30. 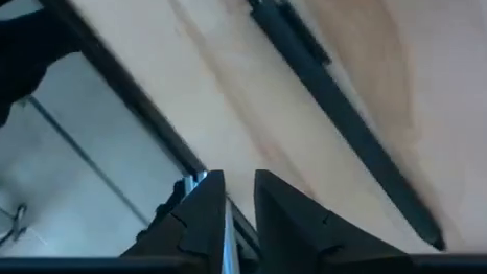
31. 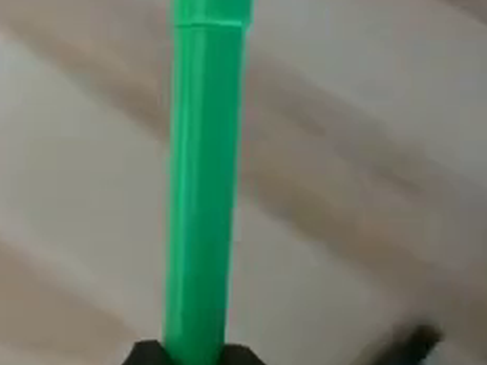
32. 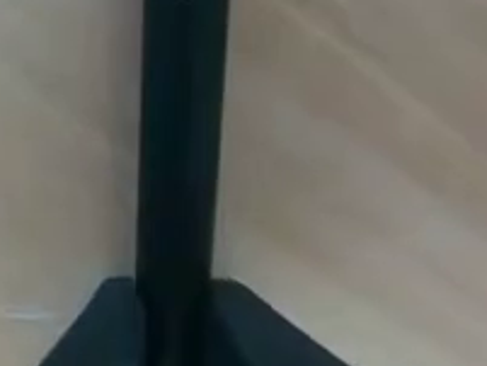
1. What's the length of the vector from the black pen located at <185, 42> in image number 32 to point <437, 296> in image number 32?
4.8 centimetres.
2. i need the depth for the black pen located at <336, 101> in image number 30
13.8 centimetres.
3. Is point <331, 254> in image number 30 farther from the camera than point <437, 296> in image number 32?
Nope.
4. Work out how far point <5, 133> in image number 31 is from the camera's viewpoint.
16.1 centimetres.
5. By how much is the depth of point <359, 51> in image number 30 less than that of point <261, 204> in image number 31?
4.4 centimetres.
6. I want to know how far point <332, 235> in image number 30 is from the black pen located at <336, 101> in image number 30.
8.0 centimetres.
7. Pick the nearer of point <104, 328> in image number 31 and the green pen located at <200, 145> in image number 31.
The green pen located at <200, 145> in image number 31.
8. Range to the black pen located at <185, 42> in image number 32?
9.0 centimetres.
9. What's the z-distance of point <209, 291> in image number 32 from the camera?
10.0 centimetres.
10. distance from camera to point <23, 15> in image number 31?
15.6 centimetres.
